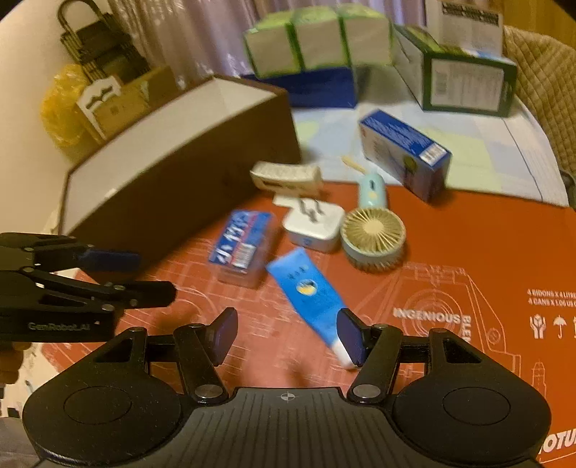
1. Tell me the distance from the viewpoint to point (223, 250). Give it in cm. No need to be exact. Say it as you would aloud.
Twenty-eight centimetres
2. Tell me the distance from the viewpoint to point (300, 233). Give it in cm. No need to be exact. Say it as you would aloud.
Twenty-seven centimetres
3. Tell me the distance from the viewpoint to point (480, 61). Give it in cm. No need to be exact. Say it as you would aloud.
Twenty-eight centimetres
